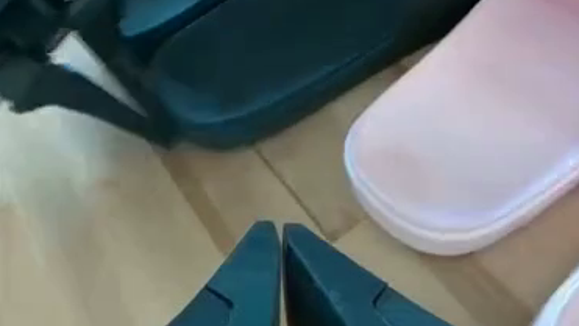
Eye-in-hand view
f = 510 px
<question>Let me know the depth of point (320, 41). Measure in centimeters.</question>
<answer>~25.9 centimeters</answer>
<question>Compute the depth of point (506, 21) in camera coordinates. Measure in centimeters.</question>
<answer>~23.8 centimeters</answer>
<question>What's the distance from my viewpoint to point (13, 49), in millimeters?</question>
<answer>~219 millimeters</answer>
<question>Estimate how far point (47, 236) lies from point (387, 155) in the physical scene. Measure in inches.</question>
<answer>~7.5 inches</answer>
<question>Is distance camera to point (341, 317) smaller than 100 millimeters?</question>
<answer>Yes</answer>
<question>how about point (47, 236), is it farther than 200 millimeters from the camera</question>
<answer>Yes</answer>
